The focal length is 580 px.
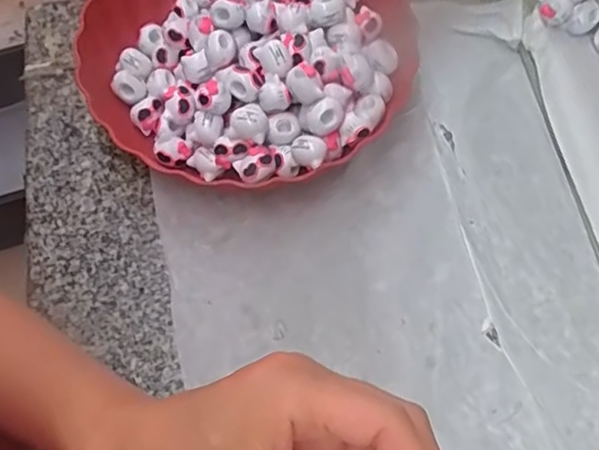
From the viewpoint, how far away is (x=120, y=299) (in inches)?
15.54

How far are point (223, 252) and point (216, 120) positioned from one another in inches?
3.67

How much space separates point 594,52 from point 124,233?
37.9 centimetres

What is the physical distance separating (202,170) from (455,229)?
0.610 feet

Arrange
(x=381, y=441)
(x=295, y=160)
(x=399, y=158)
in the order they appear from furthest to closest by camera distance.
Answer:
(x=399, y=158) > (x=295, y=160) > (x=381, y=441)

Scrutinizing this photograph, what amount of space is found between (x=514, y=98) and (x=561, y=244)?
123 mm

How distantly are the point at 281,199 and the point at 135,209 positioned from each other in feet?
0.36

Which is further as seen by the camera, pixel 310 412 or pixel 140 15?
pixel 140 15

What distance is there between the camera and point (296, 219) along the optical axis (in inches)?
16.56

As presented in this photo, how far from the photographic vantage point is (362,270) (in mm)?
402

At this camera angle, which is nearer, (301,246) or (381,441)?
(381,441)

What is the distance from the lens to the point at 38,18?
505 mm

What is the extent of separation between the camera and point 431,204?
422 millimetres

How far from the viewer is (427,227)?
1.367ft

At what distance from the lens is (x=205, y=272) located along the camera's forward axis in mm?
401

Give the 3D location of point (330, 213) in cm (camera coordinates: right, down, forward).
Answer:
(2.2, -0.8, 42.2)

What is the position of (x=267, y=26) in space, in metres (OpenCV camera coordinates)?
(-0.024, -0.142, 0.426)

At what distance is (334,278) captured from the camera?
39.9 centimetres

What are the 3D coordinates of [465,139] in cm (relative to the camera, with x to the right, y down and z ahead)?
(12.6, -6.4, 45.2)

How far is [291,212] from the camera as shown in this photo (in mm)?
423

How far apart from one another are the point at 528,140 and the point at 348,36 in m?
0.16

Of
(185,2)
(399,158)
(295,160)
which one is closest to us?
(295,160)

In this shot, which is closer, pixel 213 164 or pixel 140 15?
pixel 213 164
